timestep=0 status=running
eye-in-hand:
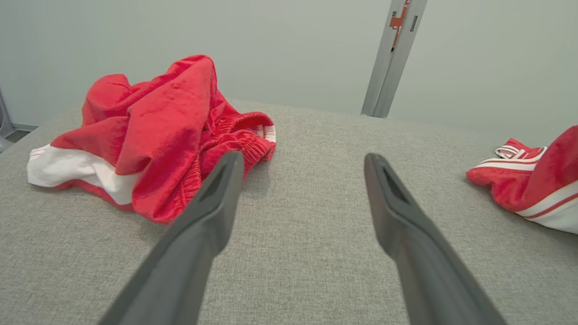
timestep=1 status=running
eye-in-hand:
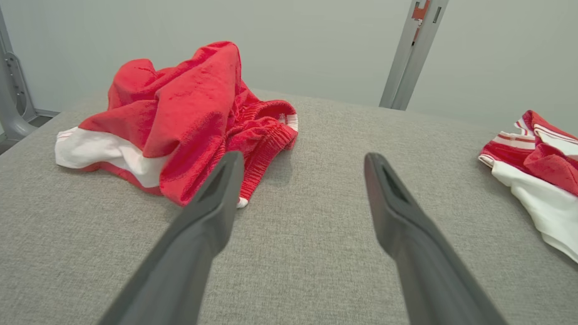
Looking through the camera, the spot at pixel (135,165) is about 247 millimeters away.
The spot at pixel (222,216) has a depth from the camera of 84 millimeters.
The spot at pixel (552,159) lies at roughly 297 millimeters from the camera.
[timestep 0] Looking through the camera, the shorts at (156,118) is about 222 millimeters away.
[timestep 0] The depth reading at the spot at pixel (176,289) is 65 millimeters.
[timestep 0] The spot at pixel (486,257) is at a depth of 262 millimeters.
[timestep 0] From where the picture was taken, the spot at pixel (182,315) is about 65 millimeters away.
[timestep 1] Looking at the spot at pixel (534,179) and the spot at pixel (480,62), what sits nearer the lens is the spot at pixel (534,179).
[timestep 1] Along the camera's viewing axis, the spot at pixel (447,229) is 266 millimeters out.
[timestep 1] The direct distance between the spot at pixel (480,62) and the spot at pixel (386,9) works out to 270 millimeters.
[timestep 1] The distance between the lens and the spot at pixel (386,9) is 656 millimeters.
